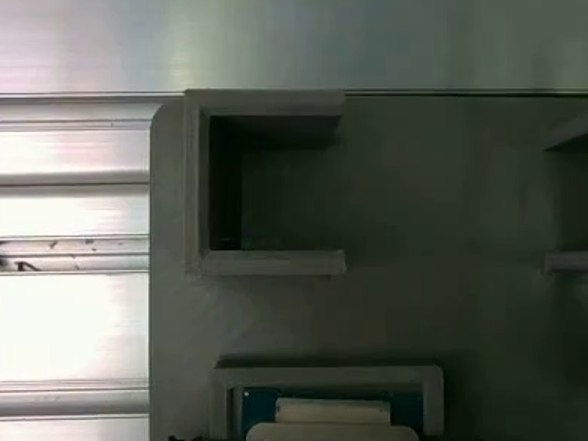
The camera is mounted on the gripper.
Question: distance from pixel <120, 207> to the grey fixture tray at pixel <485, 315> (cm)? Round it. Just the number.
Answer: 10

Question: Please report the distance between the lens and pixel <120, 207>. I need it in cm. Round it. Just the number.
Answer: 17

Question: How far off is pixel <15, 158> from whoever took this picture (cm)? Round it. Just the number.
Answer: 16

